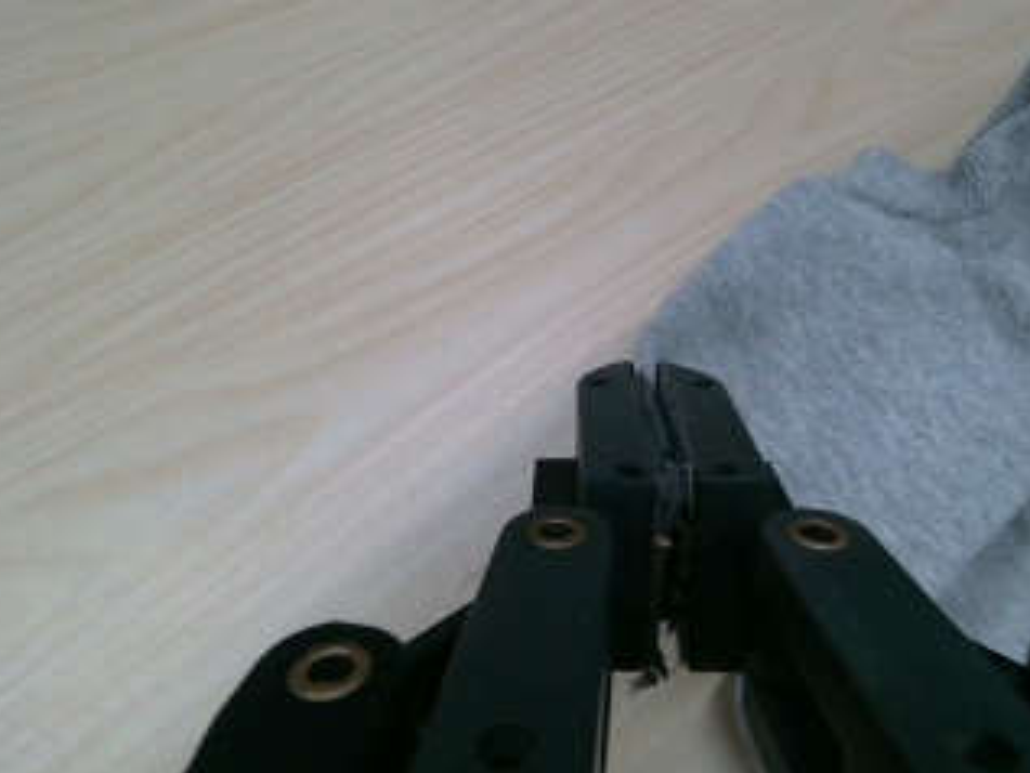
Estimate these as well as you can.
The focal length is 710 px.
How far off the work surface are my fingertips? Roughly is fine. 6 cm
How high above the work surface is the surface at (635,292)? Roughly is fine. 0 cm
